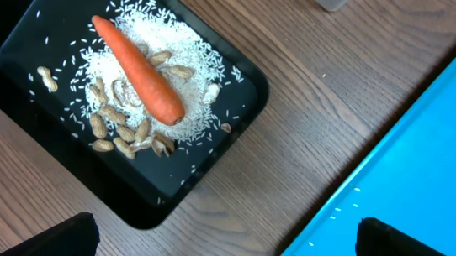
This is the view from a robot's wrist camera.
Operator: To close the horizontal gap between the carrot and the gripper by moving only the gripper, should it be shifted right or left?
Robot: left
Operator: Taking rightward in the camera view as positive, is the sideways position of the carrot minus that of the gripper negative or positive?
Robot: negative
